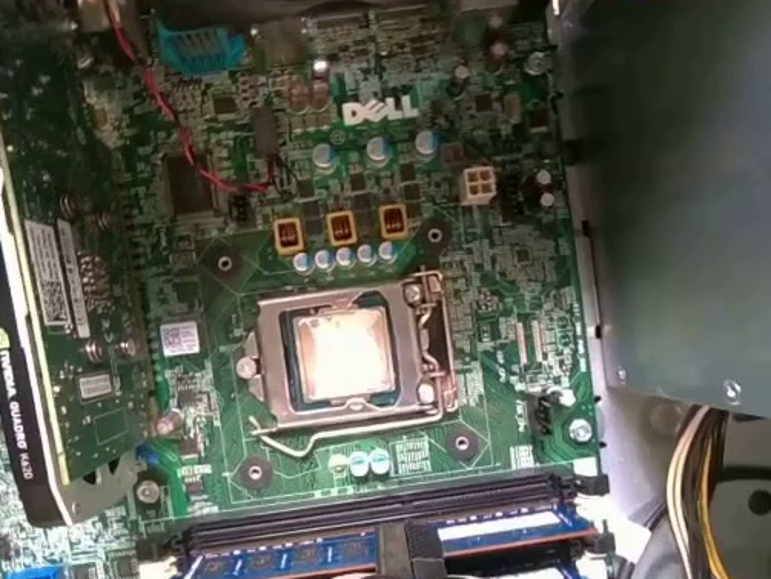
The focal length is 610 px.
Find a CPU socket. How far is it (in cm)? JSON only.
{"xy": [357, 357], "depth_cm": 21.2}
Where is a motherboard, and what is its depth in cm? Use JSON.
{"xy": [291, 234], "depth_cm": 20.8}
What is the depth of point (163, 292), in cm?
21.5
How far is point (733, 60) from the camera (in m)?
0.136
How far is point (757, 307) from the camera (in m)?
0.139
